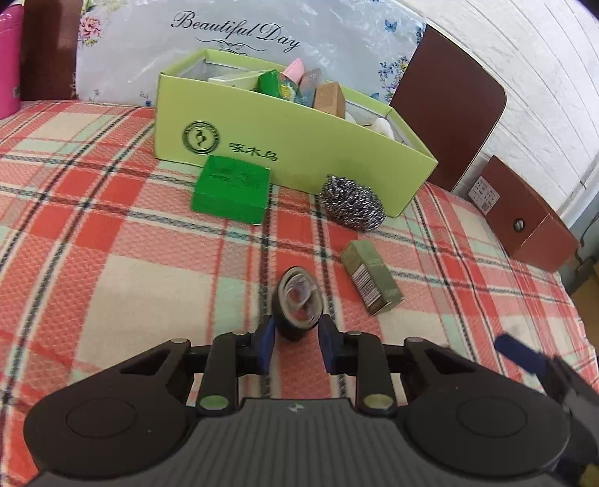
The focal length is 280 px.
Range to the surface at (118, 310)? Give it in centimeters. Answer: 14.1 centimeters
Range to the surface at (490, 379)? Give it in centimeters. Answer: 6.0 centimeters
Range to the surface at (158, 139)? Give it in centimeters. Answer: 22.2 centimeters
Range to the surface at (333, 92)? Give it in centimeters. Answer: 25.0 centimeters
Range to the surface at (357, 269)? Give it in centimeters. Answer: 21.8 centimeters
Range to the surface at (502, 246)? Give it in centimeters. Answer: 39.6 centimeters
